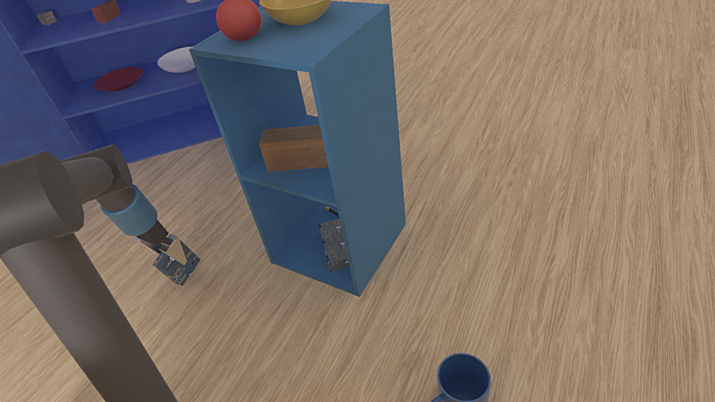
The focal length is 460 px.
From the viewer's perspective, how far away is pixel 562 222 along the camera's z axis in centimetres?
107.6

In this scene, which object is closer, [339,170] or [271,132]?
[339,170]

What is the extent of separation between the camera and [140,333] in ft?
3.246

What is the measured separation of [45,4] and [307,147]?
1.097m

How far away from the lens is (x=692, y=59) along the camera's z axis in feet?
5.070

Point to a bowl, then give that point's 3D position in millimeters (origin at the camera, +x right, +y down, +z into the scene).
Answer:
(296, 13), at (-96, -295, 718)

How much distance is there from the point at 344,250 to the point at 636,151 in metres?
0.840

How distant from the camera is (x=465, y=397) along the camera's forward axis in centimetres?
79.8

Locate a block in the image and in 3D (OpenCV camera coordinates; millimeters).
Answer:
(293, 148), at (-122, -99, 871)

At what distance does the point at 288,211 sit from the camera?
109.1cm

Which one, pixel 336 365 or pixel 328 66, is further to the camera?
pixel 336 365

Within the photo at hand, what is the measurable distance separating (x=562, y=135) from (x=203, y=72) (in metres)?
1.014

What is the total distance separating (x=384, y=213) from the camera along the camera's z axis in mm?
994

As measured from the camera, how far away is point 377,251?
3.335ft

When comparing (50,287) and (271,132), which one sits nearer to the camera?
(50,287)

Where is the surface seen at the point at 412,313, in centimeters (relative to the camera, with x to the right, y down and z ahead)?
(11.4, 23.2, 94.1)

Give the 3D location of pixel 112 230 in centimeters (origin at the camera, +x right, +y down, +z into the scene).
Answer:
(-67.3, 8.0, 125.9)

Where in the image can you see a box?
(176, 267)

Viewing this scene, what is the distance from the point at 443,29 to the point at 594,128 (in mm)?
907

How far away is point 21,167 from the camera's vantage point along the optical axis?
1.291ft
